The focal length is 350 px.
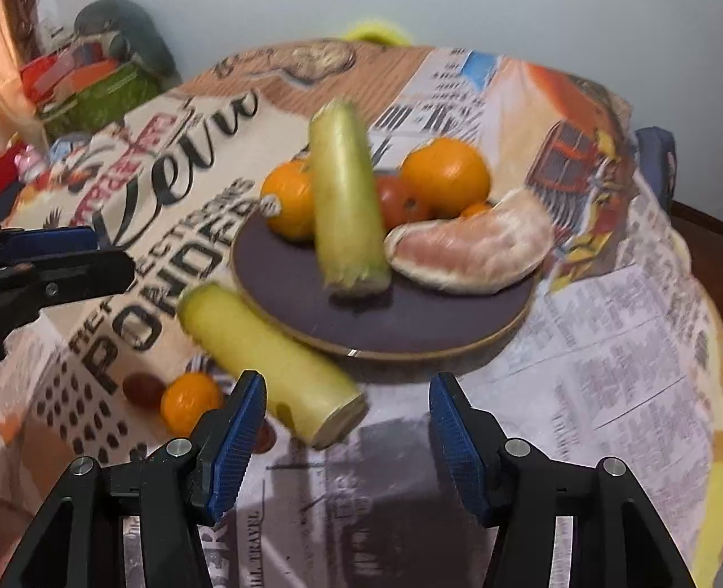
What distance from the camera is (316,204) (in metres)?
0.18

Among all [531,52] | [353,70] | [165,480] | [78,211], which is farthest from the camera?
[531,52]

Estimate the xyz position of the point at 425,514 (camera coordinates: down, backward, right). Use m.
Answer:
(0.099, -0.133, 0.030)

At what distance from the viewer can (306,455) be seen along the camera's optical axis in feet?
0.49

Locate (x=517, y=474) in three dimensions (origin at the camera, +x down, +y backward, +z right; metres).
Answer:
(0.042, -0.068, 0.037)

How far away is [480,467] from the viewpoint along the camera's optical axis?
73mm

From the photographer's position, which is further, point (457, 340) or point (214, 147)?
point (214, 147)

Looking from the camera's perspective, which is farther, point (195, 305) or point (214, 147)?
point (214, 147)

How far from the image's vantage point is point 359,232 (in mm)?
173

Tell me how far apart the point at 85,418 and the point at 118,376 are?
0.121ft

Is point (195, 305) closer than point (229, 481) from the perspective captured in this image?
No

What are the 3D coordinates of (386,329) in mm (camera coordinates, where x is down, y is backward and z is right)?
(18, -178, 13)

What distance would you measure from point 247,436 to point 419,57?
544mm

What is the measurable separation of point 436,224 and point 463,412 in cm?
12.1

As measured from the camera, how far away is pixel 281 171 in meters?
0.22

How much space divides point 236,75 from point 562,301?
0.49 m

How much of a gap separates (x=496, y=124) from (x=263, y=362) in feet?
1.08

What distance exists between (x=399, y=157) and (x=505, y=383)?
231 mm

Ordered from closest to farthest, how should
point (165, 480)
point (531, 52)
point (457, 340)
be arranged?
1. point (165, 480)
2. point (457, 340)
3. point (531, 52)

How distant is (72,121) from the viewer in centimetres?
90.3

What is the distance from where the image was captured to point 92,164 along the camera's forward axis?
0.30m

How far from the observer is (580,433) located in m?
0.15

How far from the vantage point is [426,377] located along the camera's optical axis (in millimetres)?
174
